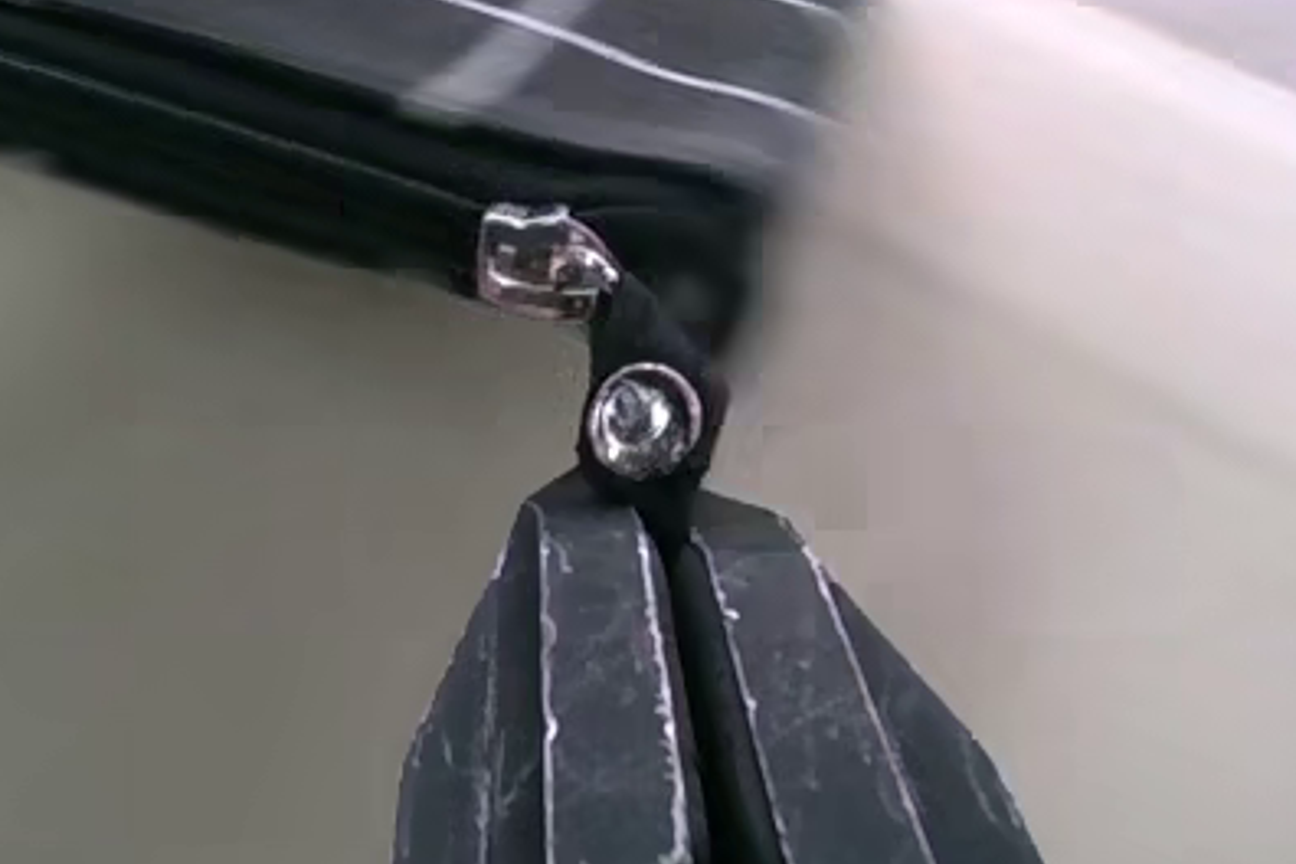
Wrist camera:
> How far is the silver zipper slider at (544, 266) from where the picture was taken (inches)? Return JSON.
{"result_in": 3.8}
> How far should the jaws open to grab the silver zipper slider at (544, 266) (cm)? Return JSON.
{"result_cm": 1.1}
